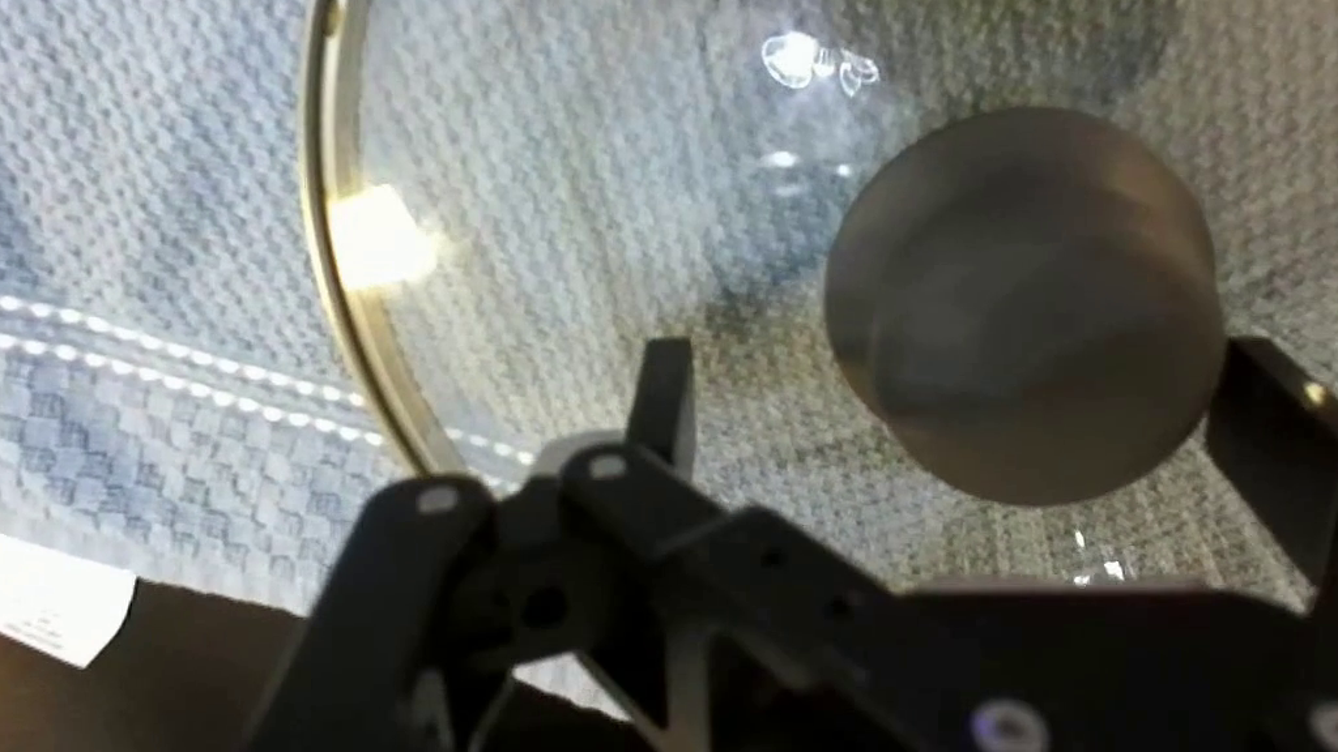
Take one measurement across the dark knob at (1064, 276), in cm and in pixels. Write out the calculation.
Physical size ≈ 6.0 cm
Endpoints: (891, 431), (1176, 177)
Apparent size = sqrt((1176 - 891)^2 + (431 - 177)^2) = 382 px
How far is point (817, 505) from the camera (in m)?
0.216
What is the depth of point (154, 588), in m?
0.233
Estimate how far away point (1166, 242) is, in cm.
13.4
